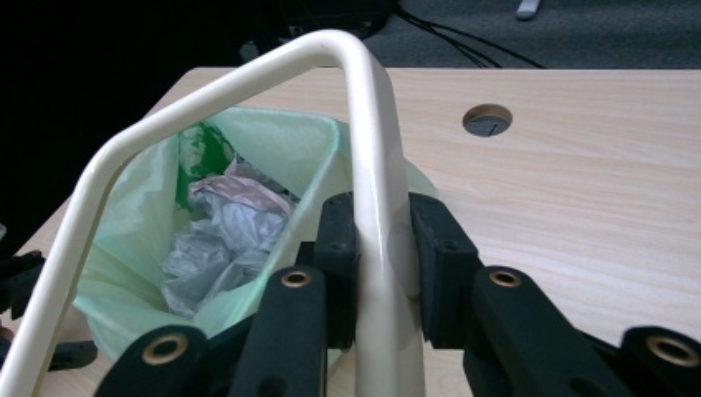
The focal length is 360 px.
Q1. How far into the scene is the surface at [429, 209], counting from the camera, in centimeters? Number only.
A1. 9.3

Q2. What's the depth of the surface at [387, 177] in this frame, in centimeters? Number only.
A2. 9.2

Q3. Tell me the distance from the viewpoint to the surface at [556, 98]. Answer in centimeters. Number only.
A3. 36.8

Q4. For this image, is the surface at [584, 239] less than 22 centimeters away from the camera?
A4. no

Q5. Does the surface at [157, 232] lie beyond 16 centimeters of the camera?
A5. yes

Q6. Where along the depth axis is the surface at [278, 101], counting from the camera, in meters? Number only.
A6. 0.512

